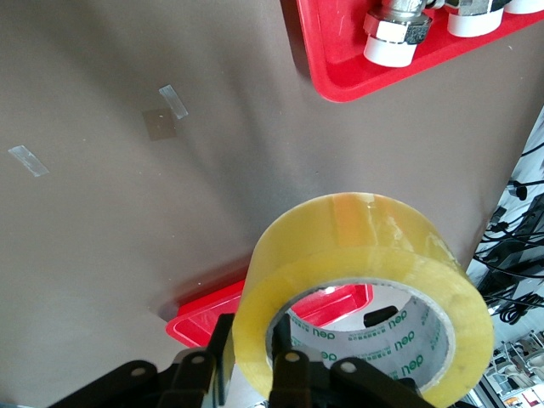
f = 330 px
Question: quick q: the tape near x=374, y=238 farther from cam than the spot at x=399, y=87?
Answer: no

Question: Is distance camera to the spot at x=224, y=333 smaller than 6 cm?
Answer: no

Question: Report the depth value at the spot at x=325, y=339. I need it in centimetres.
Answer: About 19.5 cm from the camera.

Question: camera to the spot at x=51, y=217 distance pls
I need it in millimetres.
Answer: The camera is 334 mm from the spot at x=51, y=217.

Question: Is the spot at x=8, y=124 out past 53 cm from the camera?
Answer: no

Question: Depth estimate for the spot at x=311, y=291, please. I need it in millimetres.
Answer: The spot at x=311, y=291 sits about 128 mm away.

